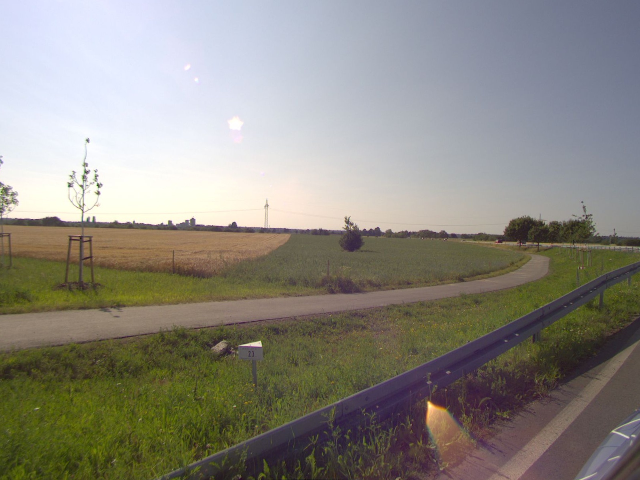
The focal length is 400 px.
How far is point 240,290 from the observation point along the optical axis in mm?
14020

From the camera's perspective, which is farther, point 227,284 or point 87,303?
point 227,284

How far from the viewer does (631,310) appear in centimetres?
798

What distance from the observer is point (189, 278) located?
58.6ft

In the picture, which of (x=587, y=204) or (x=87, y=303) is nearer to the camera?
(x=87, y=303)

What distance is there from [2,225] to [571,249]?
84.7 meters

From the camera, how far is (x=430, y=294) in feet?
56.3

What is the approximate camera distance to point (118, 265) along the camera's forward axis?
68.8 feet

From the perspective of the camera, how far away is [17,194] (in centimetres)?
2022

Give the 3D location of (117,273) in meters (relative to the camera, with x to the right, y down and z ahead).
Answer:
(-9.71, 1.52, 18.72)

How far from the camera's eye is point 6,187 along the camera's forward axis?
782 inches

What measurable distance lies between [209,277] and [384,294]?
7.91 m

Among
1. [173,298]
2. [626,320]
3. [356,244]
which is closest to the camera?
[626,320]

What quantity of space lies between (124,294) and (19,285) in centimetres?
340

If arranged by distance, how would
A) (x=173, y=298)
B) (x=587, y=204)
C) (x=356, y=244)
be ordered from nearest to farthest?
(x=173, y=298)
(x=587, y=204)
(x=356, y=244)

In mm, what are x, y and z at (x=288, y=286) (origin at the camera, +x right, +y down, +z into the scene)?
(-1331, 1863, 16619)

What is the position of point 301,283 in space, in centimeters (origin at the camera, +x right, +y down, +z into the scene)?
(-79, 180, 1731)

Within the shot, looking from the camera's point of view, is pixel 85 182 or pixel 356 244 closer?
pixel 85 182

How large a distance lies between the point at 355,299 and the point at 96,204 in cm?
979

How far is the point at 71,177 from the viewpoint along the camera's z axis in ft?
44.4

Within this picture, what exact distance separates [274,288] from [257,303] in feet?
14.0

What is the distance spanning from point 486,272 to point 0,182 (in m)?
34.2

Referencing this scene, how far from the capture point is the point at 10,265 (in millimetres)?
19850
